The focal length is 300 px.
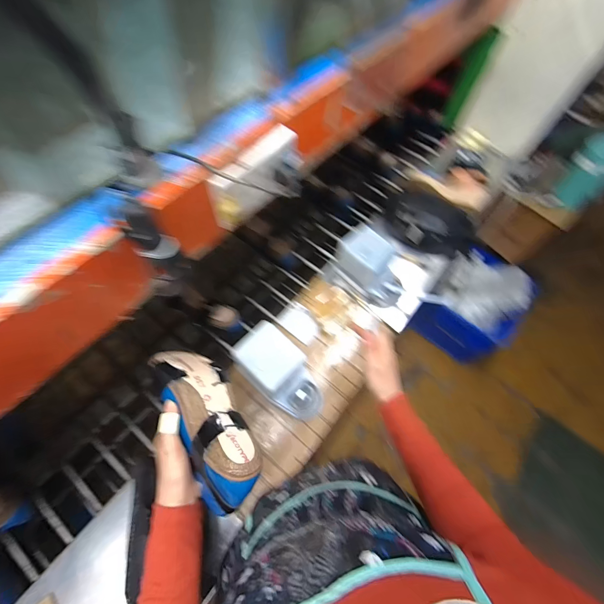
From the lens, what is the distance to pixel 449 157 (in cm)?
110.7

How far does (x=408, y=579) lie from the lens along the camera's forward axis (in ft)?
0.736

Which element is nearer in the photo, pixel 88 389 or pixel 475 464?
pixel 88 389

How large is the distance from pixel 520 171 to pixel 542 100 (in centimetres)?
28.8

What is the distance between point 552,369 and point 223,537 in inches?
80.85

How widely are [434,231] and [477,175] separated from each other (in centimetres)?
24.8

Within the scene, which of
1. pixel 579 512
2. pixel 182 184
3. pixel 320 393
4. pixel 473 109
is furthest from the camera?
pixel 579 512

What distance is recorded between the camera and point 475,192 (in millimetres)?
857

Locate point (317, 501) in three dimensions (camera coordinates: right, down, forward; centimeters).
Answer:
(2.1, 26.1, 39.3)

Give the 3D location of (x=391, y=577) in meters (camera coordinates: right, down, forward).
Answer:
(0.068, 0.209, 0.227)

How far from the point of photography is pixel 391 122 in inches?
47.05

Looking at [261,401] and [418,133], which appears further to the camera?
[418,133]

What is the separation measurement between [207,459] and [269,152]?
356 mm

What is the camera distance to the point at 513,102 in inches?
37.61

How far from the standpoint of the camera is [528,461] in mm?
1410

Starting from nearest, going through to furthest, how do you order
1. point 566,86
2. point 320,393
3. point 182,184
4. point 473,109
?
point 182,184 → point 320,393 → point 566,86 → point 473,109

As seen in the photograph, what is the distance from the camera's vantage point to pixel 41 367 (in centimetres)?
27.5

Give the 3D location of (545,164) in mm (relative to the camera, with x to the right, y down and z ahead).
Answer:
(941, -531, 1159)

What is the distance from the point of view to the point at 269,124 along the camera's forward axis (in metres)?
0.326

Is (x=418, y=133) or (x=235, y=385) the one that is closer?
(x=235, y=385)

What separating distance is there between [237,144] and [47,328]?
243 millimetres

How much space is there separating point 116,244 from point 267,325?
0.383m

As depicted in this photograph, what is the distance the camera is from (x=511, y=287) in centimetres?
138.2
